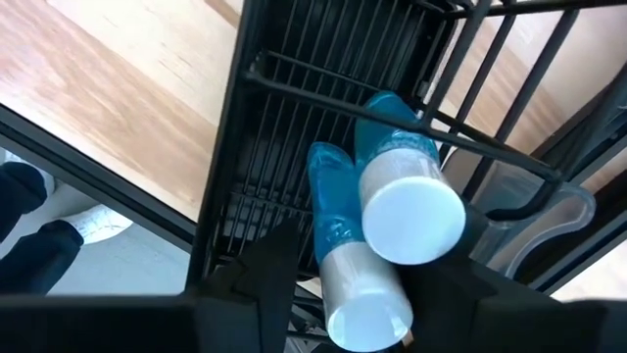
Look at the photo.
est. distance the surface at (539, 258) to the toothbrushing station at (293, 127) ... 17.3 centimetres
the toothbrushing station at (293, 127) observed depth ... 15.7 centimetres
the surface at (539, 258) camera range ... 19.7 centimetres
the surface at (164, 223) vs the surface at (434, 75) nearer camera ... the surface at (434, 75)
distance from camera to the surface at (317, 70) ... 14.6 centimetres
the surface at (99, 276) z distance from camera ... 116.2 centimetres
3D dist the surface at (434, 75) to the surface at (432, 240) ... 10.8 centimetres
